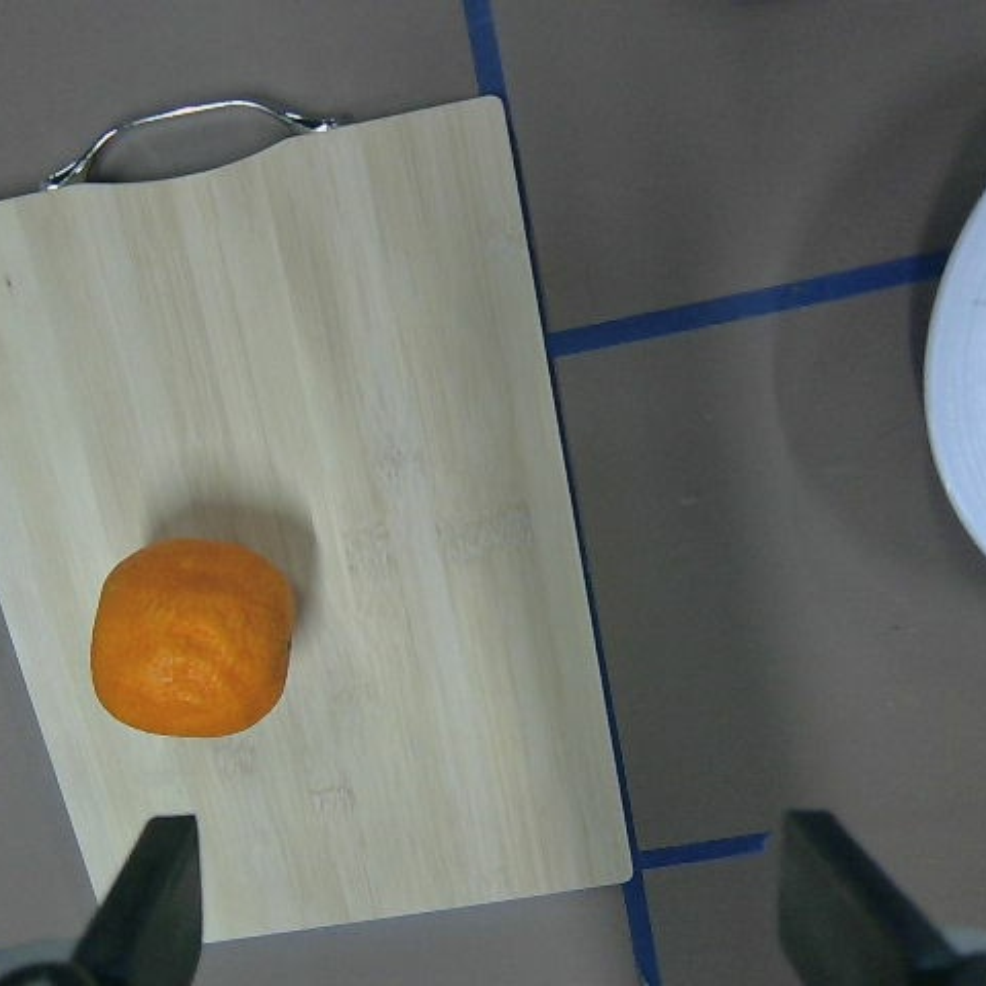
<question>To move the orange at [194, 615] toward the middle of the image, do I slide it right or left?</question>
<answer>right</answer>
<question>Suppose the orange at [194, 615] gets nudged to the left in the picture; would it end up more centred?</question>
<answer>no</answer>
